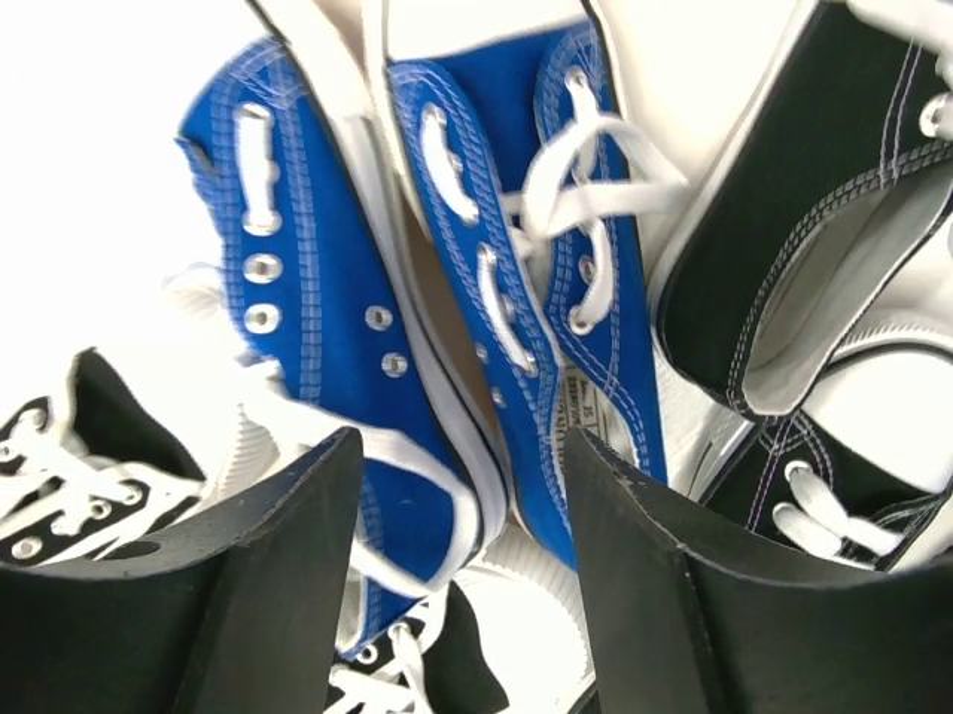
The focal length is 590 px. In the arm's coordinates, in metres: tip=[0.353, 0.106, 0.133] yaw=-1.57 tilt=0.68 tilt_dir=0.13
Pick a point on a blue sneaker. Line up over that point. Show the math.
Blue sneaker: pixel (279, 148)
Where the gripper would land: (483, 381)
Offset right in the image ≈ -0.067 m
Offset up in the image ≈ 0.080 m
Image right, in the arm's axes = (cos(yaw), sin(yaw)) = (cos(-1.57), sin(-1.57)) = (0.001, -1.000)
Image up, in the arm's axes = (-sin(yaw), cos(yaw)) = (1.000, 0.001)
Move = offset right × image right + offset up × image up = -0.067 × (0.001, -1.000) + 0.080 × (1.000, 0.001) = (0.080, 0.067) m
Goal = tip + move = (0.353, 0.106) + (0.080, 0.067) = (0.433, 0.173) m
Distance to move = √(0.080² + 0.067²) = 0.104 m
Lined up already (within 0.02 m)? 0.104 ≥ 0.02, so no
